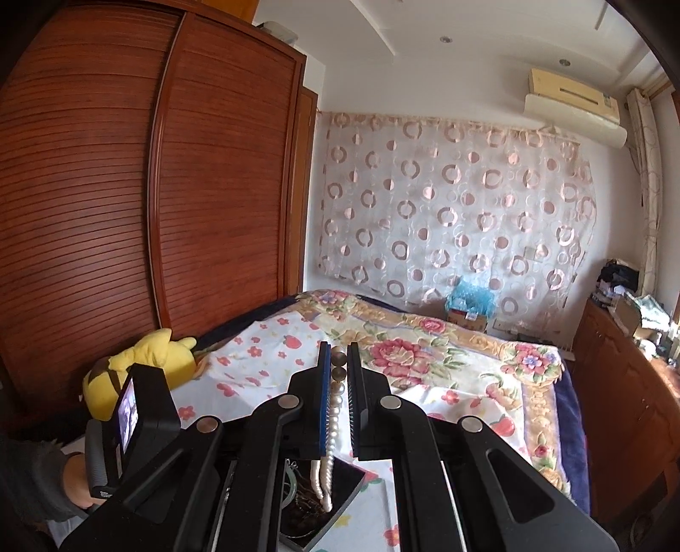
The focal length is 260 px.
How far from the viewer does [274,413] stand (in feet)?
0.23

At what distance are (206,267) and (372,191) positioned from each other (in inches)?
57.48

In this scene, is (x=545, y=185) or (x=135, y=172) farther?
(x=545, y=185)

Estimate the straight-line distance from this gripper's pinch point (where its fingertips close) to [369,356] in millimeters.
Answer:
947

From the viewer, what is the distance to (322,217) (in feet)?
7.35

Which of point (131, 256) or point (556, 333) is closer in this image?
point (131, 256)

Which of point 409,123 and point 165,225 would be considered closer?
point 165,225

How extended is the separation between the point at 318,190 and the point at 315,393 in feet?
7.50

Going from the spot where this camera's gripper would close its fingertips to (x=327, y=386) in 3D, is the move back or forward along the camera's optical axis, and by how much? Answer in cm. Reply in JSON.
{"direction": "back", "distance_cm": 4.0}

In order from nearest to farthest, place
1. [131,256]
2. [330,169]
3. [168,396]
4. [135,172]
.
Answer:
[168,396]
[135,172]
[131,256]
[330,169]

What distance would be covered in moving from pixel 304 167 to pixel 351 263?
92.5cm

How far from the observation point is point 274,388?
2.401ft

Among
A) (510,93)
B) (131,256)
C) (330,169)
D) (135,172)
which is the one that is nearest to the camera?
(135,172)

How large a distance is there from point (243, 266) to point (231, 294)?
140 millimetres

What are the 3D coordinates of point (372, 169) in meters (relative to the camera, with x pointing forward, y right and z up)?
(1.920, 0.269, 0.929)

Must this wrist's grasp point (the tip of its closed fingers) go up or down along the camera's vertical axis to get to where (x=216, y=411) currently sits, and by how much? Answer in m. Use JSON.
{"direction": "down", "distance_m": 0.180}

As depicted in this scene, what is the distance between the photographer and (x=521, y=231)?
4.925 ft

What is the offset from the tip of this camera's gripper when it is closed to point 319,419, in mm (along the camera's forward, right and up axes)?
(-56, -7, -5)

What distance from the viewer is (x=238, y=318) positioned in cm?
110.6

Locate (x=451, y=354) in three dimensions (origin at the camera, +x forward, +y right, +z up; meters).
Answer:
(1.063, 0.503, -0.303)

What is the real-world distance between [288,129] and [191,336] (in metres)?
1.06

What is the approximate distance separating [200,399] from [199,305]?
0.65 m

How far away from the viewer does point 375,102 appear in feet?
5.80

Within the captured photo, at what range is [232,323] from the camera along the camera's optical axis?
1.06m

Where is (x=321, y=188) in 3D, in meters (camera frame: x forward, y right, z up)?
(2.173, -0.152, 0.851)

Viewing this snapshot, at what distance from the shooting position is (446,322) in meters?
1.28

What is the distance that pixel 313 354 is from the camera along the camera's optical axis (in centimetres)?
100.2
